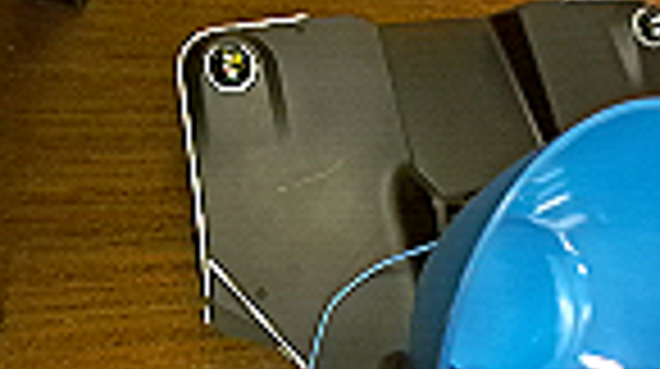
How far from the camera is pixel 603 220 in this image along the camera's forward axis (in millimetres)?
178

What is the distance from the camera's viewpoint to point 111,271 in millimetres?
648

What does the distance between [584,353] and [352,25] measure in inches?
16.06

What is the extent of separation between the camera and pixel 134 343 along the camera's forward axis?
0.64 m

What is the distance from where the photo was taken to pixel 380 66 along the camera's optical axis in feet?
1.53

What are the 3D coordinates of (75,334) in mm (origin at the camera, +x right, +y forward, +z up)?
(-387, 630, -229)

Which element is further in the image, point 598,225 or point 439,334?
point 598,225

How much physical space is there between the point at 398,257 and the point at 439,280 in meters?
0.28

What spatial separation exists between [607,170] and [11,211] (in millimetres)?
764

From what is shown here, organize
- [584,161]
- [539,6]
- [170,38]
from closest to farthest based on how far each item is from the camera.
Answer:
1. [584,161]
2. [539,6]
3. [170,38]

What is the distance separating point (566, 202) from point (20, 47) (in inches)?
31.57

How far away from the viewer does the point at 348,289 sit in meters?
0.40

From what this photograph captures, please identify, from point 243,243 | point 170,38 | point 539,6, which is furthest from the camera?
point 170,38

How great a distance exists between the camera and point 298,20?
0.47m

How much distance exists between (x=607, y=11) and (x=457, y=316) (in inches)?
24.64

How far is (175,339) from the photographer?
25.65 inches

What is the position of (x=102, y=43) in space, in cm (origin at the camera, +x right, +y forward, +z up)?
(-36.4, 67.1, 22.6)

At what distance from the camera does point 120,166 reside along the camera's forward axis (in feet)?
2.19

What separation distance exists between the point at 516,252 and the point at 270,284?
25.8 centimetres

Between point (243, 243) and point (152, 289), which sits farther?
point (152, 289)

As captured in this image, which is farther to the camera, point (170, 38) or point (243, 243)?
point (170, 38)

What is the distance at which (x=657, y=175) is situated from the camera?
158 mm

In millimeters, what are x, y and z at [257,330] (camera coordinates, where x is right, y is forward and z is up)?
(-67, 381, -135)
